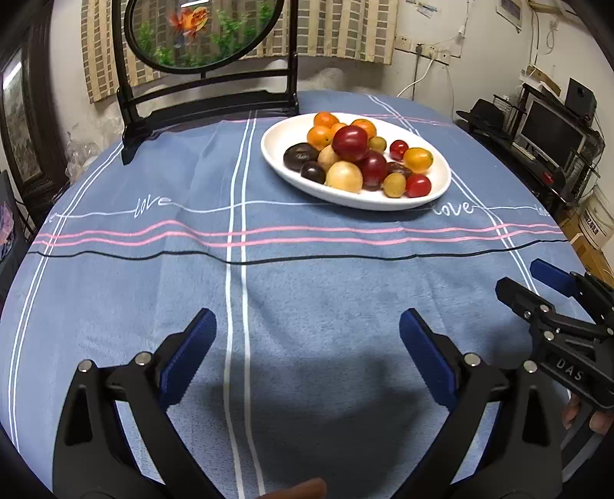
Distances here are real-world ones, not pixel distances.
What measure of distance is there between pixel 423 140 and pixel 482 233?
18.2cm

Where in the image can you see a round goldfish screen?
[203, 34]

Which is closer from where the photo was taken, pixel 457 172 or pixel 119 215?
pixel 119 215

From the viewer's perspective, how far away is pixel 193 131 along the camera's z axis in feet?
1.255

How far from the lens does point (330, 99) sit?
1.605 ft

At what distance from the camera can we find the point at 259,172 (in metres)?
0.283

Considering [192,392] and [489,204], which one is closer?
[192,392]

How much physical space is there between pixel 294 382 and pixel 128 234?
0.752 feet

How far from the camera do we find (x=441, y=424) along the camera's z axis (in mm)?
105

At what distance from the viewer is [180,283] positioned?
0.569ft

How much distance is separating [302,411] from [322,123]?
36.1 centimetres

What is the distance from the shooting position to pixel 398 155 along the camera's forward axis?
300mm

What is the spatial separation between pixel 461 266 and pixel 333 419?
0.178 meters

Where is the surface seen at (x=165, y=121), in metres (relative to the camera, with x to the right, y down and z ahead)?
(-0.286, -0.247, 0.370)

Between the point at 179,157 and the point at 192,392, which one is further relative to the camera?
the point at 179,157

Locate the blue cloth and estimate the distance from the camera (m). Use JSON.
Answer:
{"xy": [307, 268], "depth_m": 0.193}

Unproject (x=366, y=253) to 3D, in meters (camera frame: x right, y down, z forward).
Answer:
(0.053, 0.009, 0.205)

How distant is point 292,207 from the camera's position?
241 mm

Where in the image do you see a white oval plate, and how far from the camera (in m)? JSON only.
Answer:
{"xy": [276, 150], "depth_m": 0.294}

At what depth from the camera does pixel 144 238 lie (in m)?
0.203

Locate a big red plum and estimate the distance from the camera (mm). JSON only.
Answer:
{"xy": [350, 142], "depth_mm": 215}

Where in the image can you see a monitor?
(553, 130)
